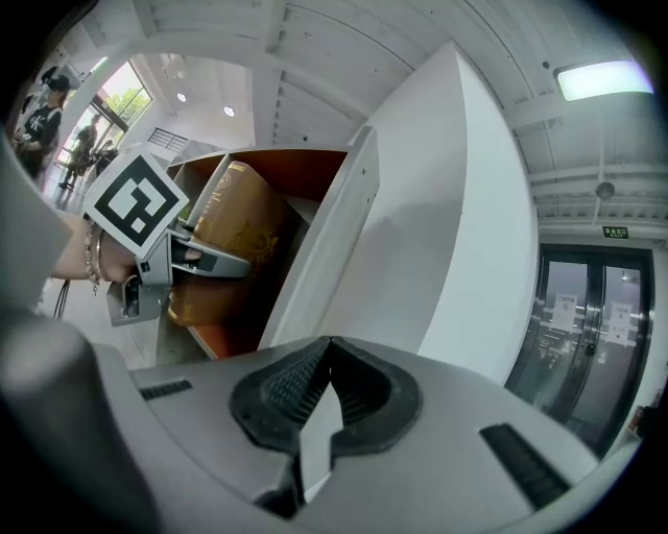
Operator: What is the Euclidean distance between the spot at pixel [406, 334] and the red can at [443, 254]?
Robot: red can not visible
